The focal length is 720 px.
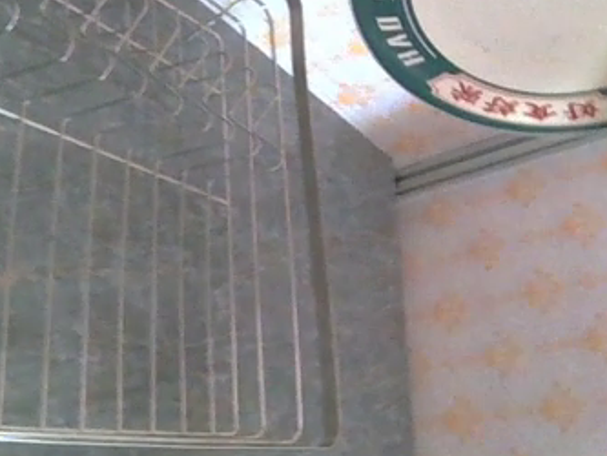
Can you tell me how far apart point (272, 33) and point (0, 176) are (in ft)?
1.224

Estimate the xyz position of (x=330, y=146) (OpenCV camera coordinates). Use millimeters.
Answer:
(33, -97, 861)

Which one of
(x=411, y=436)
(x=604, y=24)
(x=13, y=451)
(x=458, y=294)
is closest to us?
(x=604, y=24)

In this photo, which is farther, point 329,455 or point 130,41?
point 329,455

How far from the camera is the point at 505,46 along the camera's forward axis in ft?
1.012

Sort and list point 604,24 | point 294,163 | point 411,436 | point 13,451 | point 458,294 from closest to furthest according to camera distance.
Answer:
1. point 604,24
2. point 13,451
3. point 294,163
4. point 411,436
5. point 458,294

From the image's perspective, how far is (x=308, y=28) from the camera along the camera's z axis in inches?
29.95

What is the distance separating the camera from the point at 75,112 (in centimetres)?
53.3

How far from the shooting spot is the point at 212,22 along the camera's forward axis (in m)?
0.713

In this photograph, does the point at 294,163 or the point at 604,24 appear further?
the point at 294,163

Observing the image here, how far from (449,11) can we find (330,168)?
0.526 m

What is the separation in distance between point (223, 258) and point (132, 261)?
111mm

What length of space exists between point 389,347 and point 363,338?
6.0 cm

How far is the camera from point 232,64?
0.726 metres

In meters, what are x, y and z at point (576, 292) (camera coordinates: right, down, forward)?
(0.327, 0.077, 0.863)

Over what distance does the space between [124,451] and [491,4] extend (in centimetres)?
37.2

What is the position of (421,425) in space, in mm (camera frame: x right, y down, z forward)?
(151, 252, 920)

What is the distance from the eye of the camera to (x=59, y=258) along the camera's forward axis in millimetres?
489

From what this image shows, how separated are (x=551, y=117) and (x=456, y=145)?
0.711 metres

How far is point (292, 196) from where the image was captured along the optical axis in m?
0.760

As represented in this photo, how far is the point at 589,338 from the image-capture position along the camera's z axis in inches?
32.99

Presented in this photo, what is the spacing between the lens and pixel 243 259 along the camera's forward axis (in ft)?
2.167

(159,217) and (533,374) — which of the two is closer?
(159,217)
